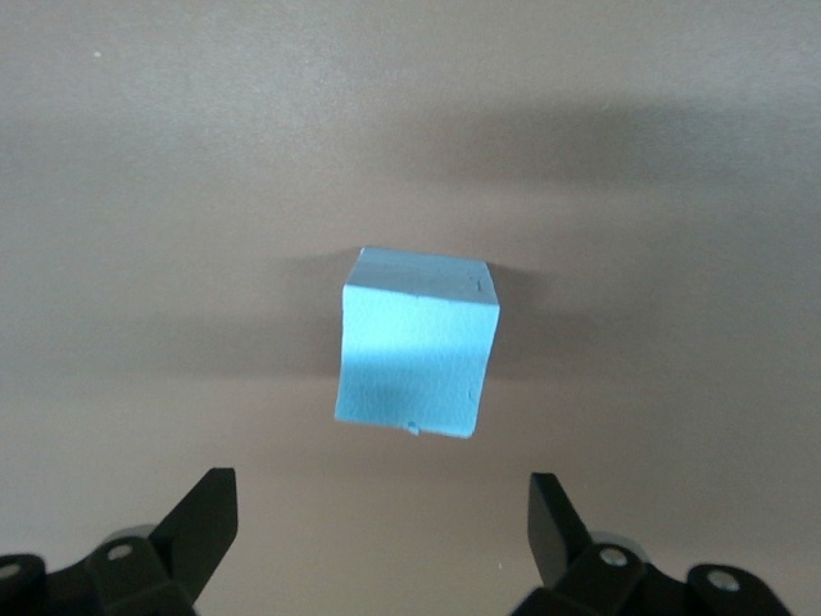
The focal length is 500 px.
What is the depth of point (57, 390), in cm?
27.4
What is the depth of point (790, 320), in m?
0.240
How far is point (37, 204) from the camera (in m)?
0.237
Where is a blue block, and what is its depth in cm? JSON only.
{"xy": [418, 344], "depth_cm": 18.4}
